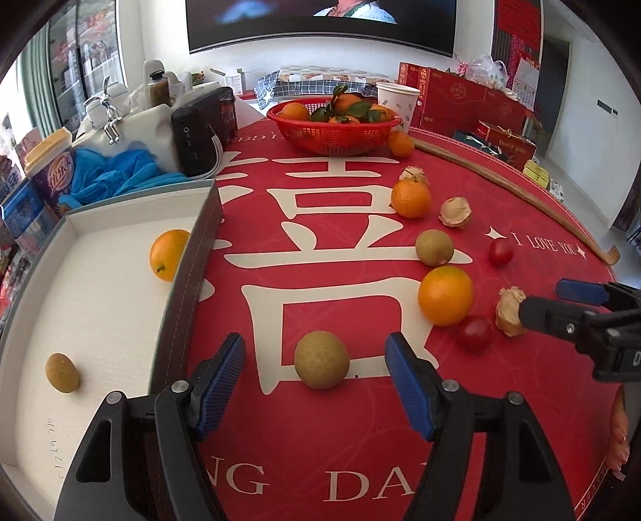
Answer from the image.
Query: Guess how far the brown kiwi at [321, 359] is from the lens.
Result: 101 mm.
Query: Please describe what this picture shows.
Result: A pair of dark grippers with blue pads is positioned over a red surface bearing large white characters, with scattered fruit, a basket of oranges, a white-lined tray and red boxes around it.
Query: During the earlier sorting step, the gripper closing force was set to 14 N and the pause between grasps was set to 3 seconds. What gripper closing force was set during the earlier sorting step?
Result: 14 N
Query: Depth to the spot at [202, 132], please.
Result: 211 mm.
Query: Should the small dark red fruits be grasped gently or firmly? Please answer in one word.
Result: Gently
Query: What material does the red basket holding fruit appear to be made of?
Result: Plastic
